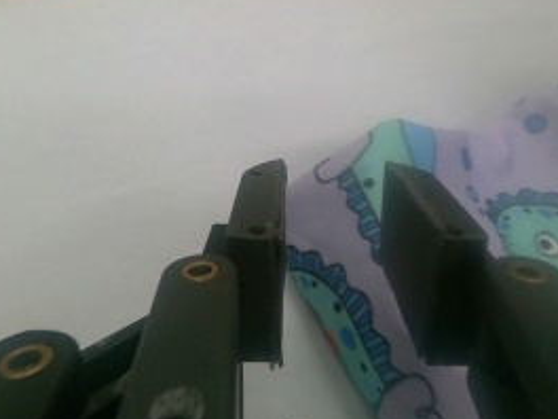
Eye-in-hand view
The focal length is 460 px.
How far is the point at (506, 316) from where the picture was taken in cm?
6.4

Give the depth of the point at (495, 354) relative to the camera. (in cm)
6.5

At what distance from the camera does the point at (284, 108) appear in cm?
18.9

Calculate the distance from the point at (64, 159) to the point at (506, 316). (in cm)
14.3

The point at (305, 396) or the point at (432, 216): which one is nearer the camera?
point at (432, 216)

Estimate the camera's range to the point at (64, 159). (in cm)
15.6

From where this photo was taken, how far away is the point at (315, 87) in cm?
20.0

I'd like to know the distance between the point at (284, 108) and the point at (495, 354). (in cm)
14.2

